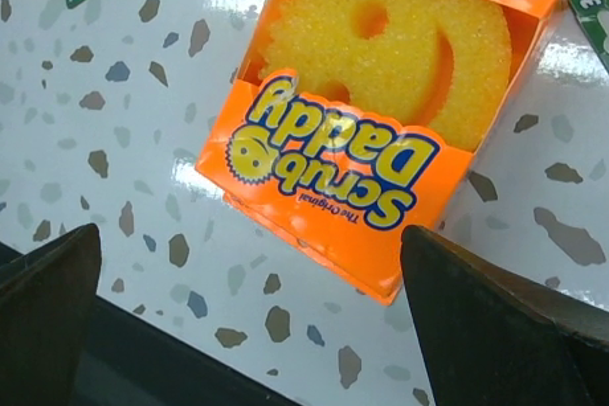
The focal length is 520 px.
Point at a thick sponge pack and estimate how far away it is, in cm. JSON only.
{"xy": [374, 39], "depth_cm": 20.3}
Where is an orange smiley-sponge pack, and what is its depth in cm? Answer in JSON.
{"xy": [400, 28], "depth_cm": 19.8}
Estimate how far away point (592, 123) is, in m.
0.203
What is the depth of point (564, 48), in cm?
20.7
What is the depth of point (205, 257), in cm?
28.7
